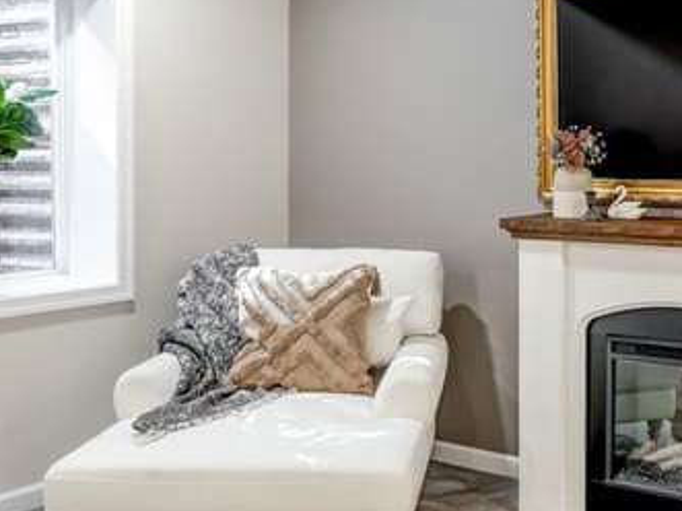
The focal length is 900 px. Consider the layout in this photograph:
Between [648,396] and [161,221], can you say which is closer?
[648,396]

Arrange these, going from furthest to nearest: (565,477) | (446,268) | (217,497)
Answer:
(446,268)
(565,477)
(217,497)

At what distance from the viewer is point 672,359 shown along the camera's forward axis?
2997 mm

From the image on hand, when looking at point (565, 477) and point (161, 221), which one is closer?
point (565, 477)

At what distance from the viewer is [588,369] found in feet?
10.6

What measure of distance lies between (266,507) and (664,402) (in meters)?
1.42

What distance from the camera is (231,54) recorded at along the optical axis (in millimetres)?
4350

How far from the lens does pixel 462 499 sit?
3.62 metres

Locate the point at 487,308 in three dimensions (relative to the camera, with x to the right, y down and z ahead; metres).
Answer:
(0.65, 0.23, 3.88)

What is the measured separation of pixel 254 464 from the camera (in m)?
2.71

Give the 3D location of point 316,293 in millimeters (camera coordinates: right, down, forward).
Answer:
(-69, 135, 3480)

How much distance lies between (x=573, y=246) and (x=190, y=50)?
6.58ft

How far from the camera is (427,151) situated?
4.02 metres

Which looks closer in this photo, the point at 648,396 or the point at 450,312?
the point at 648,396

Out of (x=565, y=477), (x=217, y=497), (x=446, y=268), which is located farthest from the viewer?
(x=446, y=268)

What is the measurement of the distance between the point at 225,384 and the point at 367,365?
51 centimetres

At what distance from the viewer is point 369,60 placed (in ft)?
13.8

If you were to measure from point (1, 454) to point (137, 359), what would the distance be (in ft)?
2.01

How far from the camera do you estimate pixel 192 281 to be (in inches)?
148

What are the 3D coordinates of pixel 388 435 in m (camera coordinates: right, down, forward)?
(0.16, 0.55, 2.83)

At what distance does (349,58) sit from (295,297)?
137 cm

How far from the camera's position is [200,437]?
9.53 feet

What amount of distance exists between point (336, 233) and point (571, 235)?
1.54 m
